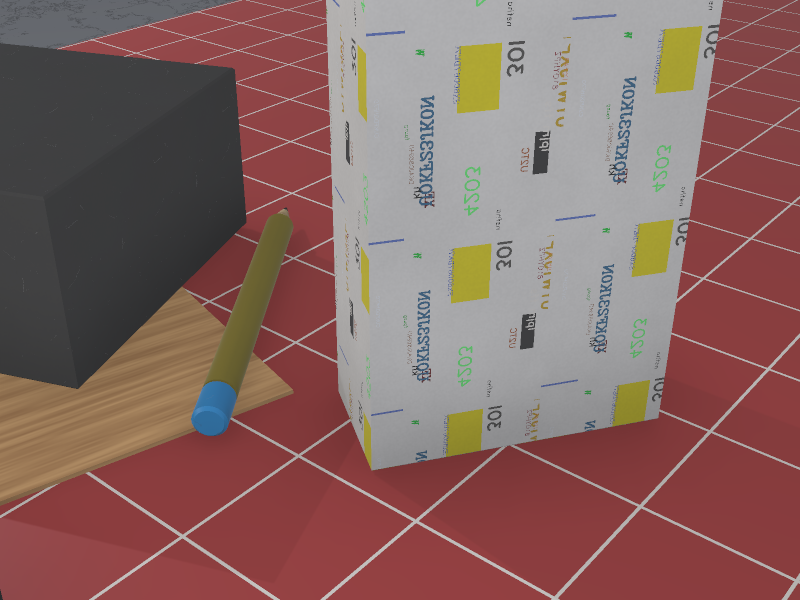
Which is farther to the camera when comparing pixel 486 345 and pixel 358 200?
pixel 486 345

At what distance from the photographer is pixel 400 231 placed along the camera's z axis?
257 mm

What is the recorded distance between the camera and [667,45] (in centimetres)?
25.3

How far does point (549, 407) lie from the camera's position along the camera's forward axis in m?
0.299

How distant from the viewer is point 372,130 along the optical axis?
9.53 inches

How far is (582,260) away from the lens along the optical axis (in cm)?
27.7

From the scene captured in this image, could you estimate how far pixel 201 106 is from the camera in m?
0.371

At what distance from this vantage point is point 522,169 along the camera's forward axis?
258 mm

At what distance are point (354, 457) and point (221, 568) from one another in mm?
54

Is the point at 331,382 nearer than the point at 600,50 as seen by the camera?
No

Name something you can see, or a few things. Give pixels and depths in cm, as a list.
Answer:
- pen (242,329): 33.4 cm

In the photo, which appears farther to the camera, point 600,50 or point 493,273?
point 493,273

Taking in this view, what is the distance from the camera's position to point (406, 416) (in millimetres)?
286

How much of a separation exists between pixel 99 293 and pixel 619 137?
16.5cm

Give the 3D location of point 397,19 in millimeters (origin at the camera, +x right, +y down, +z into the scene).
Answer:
(-1, -61, 231)

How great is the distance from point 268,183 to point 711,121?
0.748 feet

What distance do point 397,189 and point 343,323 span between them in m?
0.062

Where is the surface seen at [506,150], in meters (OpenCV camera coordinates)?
(0.026, -0.036, 0.254)
